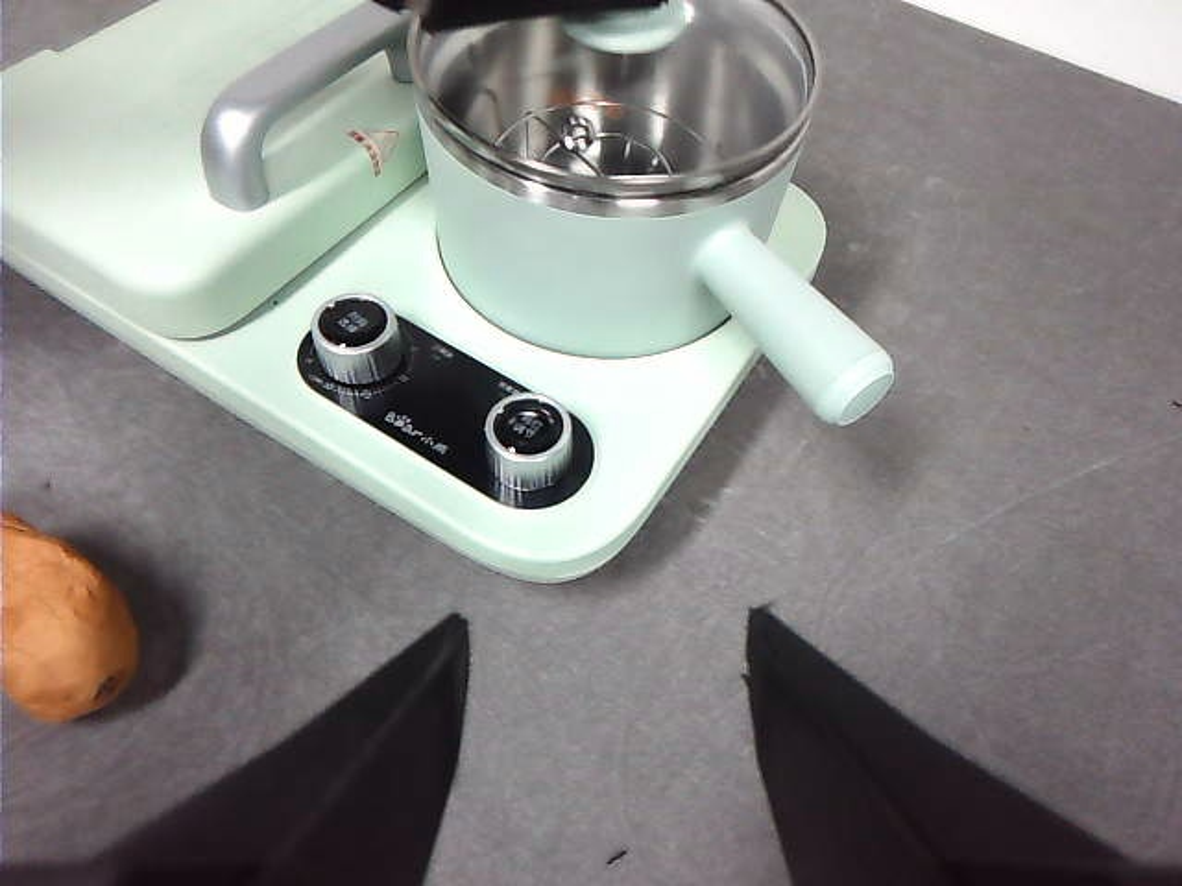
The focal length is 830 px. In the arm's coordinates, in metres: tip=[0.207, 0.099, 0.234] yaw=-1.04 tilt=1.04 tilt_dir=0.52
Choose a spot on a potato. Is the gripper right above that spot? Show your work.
Potato: at (71, 637)
Where the gripper would land: below the image
Gap right in the image ≈ -0.180 m
Gap up in the image ≈ 0.071 m
Image right, in the arm's axes = (cos(yaw), sin(yaw)) = (cos(-1.04), sin(-1.04)) = (0.506, -0.862)
Image up, in the arm's axes = (-sin(yaw), cos(yaw)) = (0.862, 0.506)
Move = gap right * image right + gap up * image up = -0.180 * (0.506, -0.862) + 0.071 * (0.862, 0.506) = (-0.030, 0.191) m
New position = tip + move = (0.207, 0.099) + (-0.030, 0.191) = (0.177, 0.290) m
Distance to move = sqrt((-0.030)^2 + 0.191^2) = 0.193 m
Lined up (within 0.02 m)? 0.193 >= 0.02, so no
